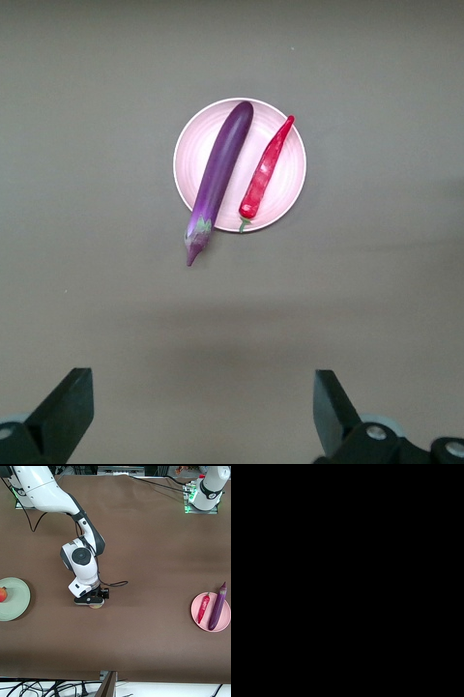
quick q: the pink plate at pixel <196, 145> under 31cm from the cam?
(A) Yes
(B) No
B
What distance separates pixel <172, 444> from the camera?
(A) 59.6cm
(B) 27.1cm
A
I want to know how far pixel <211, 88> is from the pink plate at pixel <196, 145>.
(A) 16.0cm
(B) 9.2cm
B
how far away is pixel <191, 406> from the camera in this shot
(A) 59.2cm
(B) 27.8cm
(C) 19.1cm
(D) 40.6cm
A
